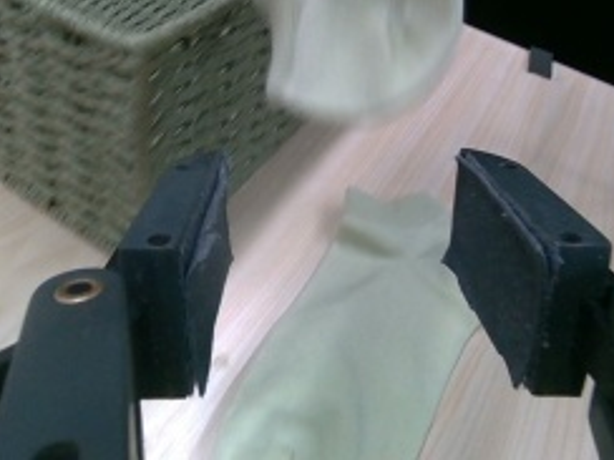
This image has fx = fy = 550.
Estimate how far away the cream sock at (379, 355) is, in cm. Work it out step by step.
Actual span: about 7.4 cm
Opposite edges: (287, 309), (442, 387)
Apparent span = sqrt((442 - 287)^2 + (387 - 309)^2) = 174 px
Distance from the camera = focal length * actual span / apparent span = 550 * 7.4 / 174 = 23.4 cm
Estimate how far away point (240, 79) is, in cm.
24.1
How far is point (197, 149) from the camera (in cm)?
23.5
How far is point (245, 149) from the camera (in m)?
0.280
